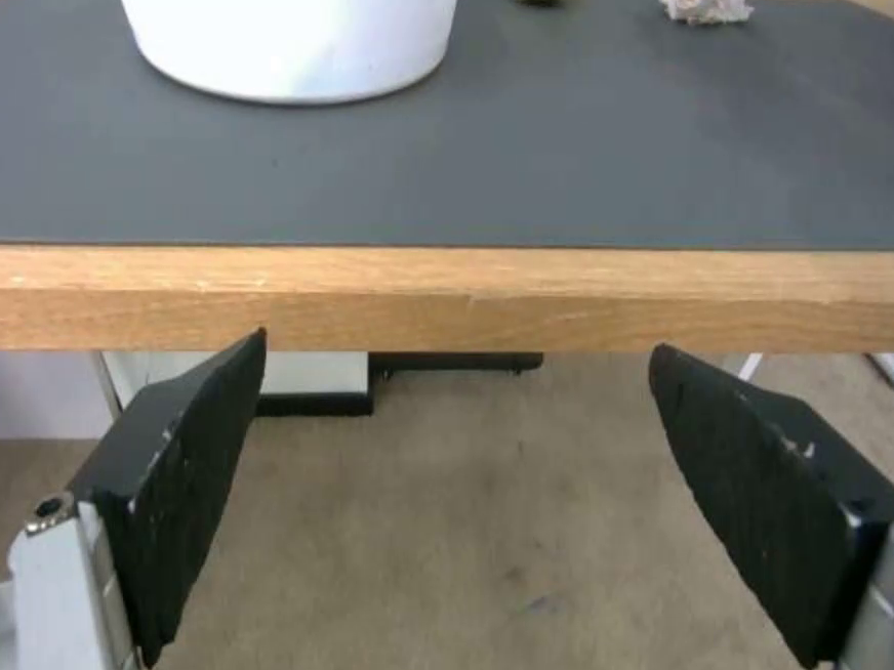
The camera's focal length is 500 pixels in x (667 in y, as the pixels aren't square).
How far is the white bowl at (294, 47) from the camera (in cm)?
26.9
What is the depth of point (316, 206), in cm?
20.4
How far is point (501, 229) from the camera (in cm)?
20.5
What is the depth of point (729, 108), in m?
0.31
